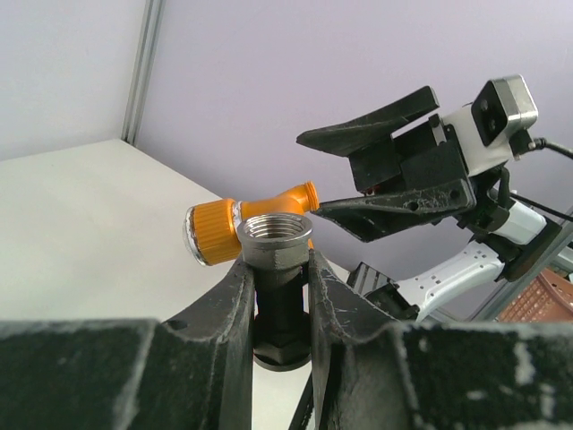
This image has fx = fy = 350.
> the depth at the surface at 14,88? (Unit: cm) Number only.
62.9
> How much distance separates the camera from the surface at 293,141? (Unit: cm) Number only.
82.7
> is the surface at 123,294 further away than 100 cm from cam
Nope
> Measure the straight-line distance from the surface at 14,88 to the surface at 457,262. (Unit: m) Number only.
0.837
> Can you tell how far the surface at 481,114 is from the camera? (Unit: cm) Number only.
28.1
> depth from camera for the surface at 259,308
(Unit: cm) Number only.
12.7
